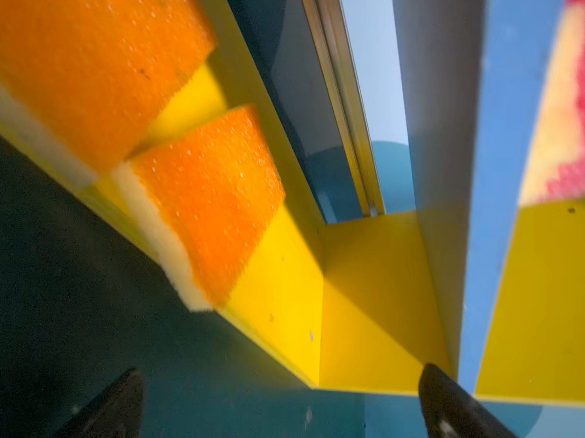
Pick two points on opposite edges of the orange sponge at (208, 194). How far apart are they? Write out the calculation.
Physical size ≈ 6.5 cm
Opposite edges: (182, 138), (243, 268)
Apparent size = √((243 − 182)² + (268 − 138)²) = 144 px
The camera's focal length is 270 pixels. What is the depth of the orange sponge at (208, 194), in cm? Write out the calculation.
Distance = focal length × physical size / apparent size = 270 × 6.5 / 144 = 12.2 cm
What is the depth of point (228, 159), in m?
0.145
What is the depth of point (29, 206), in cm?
9.0
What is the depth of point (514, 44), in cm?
5.1
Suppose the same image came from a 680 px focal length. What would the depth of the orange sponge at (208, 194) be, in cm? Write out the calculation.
Distance = focal length × physical size / apparent size = 680 × 6.5 / 144 = 30.7 cm
